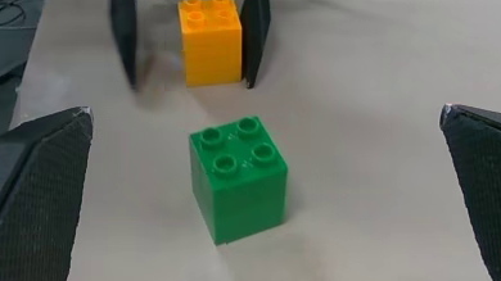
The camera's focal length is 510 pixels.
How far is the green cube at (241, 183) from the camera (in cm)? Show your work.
Physical size: about 4.5 cm
Opposite edges: (222, 124), (258, 232)
Size in pixels = sqrt((258 - 222)^2 + (232 - 124)^2) = 114 px
Depth = focal length * physical size / size in pixels = 510 * 4.5 / 114 = 20.1 cm
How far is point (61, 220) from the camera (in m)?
0.081
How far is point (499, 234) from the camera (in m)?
0.082
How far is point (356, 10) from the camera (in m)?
0.326
